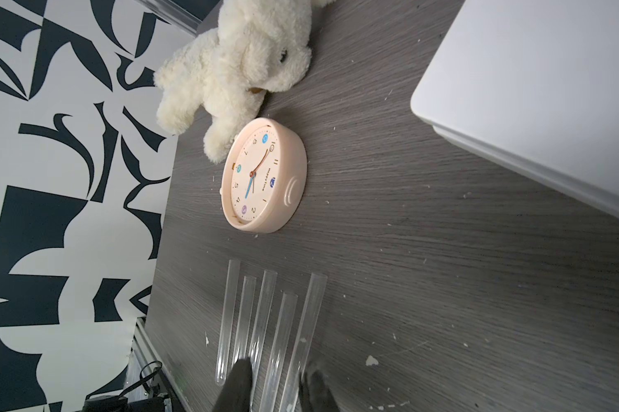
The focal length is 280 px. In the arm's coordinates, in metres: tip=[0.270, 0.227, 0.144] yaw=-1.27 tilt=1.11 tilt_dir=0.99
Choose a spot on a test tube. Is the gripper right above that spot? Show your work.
Test tube: pixel (316, 287)
Going straight down, the gripper lands at: (455, 345)
Error right in the image ≈ -0.109 m
Error up in the image ≈ 0.037 m
Image right, in the arm's axes = (cos(yaw), sin(yaw)) = (cos(-1.27), sin(-1.27)) = (0.296, -0.955)
Image up, in the arm's axes = (-sin(yaw), cos(yaw)) = (0.955, 0.296)
Move = error right × image right + error up × image up = -0.109 × (0.296, -0.955) + 0.037 × (0.955, 0.296) = (0.003, 0.115) m
Goal = tip + move = (0.270, 0.227) + (0.003, 0.115) = (0.273, 0.342) m
Distance to move = √(0.003² + 0.115²) = 0.115 m
Lined up (within 0.02 m)? 0.115 ≥ 0.02, so no
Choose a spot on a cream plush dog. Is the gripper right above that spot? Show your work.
Cream plush dog: pixel (250, 55)
Going straight down, the gripper lands at: (455, 345)
Error right in the image ≈ -0.106 m
Error up in the image ≈ 0.236 m
Image right, in the arm's axes = (cos(yaw), sin(yaw)) = (cos(-1.27), sin(-1.27)) = (0.296, -0.955)
Image up, in the arm's axes = (-sin(yaw), cos(yaw)) = (0.955, 0.296)
Move = error right × image right + error up × image up = -0.106 × (0.296, -0.955) + 0.236 × (0.955, 0.296) = (0.194, 0.171) m
Goal = tip + move = (0.270, 0.227) + (0.194, 0.171) = (0.464, 0.398) m
Distance to move = √(0.194² + 0.171²) = 0.259 m
Lined up (within 0.02 m)? 0.259 ≥ 0.02, so no
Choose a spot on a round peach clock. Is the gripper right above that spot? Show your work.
Round peach clock: pixel (264, 177)
Going straight down, the gripper lands at: (455, 345)
Error right in the image ≈ -0.149 m
Error up in the image ≈ 0.145 m
Image right, in the arm's axes = (cos(yaw), sin(yaw)) = (cos(-1.27), sin(-1.27)) = (0.296, -0.955)
Image up, in the arm's axes = (-sin(yaw), cos(yaw)) = (0.955, 0.296)
Move = error right × image right + error up × image up = -0.149 × (0.296, -0.955) + 0.145 × (0.955, 0.296) = (0.094, 0.185) m
Goal = tip + move = (0.270, 0.227) + (0.094, 0.185) = (0.364, 0.412) m
Distance to move = √(0.094² + 0.185²) = 0.208 m
Lined up (within 0.02 m)? 0.208 ≥ 0.02, so no
